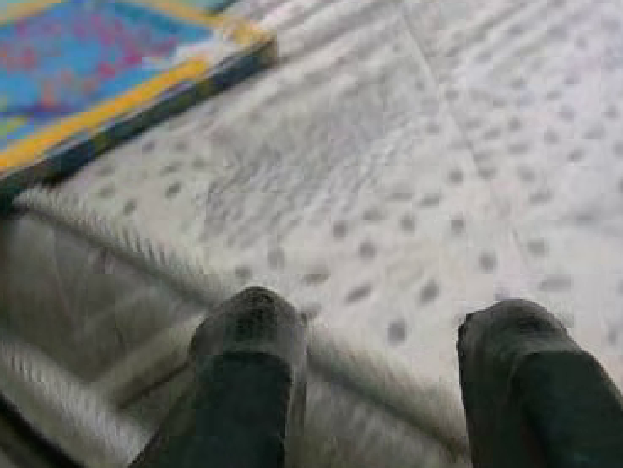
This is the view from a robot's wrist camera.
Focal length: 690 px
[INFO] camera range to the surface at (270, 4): 42.1 cm
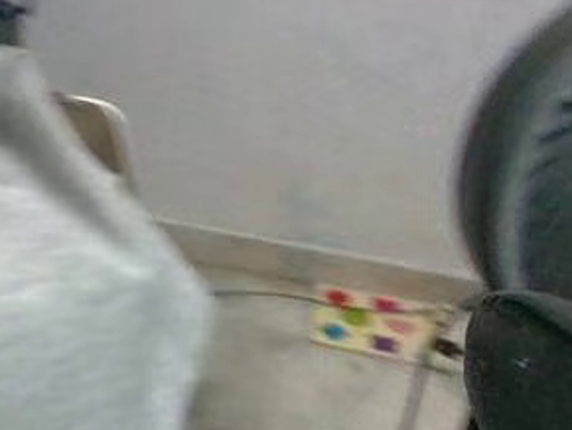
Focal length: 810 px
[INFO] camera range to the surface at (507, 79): 50.9 cm
